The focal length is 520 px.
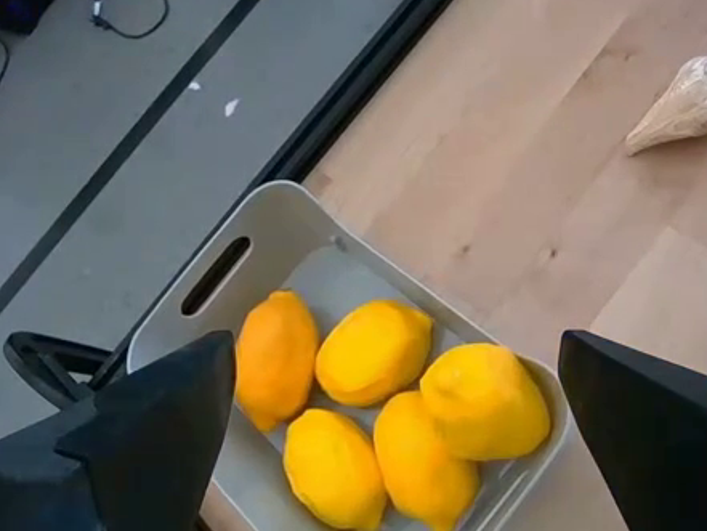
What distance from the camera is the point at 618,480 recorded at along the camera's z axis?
0.288 feet

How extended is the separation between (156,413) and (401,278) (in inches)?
8.54

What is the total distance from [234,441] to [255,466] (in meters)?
0.017

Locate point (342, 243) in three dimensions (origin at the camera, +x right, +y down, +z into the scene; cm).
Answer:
(-0.7, -1.4, 32.3)

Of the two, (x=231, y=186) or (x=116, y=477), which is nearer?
(x=116, y=477)

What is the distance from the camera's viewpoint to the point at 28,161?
1.710m

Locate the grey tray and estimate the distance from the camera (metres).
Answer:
[212,279], 0.302 metres

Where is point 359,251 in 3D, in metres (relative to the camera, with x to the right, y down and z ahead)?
(0.004, -0.009, 0.311)

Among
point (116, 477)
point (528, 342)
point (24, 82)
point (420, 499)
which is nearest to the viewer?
point (116, 477)

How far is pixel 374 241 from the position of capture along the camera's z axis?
342 millimetres

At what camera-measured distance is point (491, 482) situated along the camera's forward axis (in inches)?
10.48

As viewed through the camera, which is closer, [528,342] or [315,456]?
[315,456]

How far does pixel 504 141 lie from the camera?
1.105ft

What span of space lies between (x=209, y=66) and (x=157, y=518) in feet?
5.568

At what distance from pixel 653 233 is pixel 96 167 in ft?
5.421

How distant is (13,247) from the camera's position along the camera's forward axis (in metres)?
1.612

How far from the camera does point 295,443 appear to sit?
10.67 inches

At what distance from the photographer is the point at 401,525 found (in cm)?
28.0
